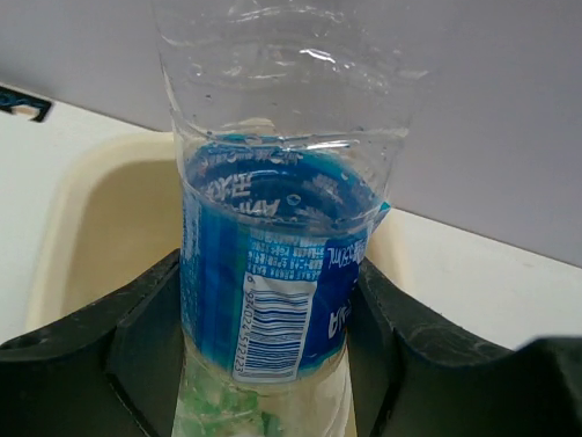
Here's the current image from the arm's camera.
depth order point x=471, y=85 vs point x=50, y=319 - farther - point x=471, y=85
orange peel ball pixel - not in view
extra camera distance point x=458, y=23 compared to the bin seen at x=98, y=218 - 3 inches
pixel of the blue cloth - can't see any blue cloth
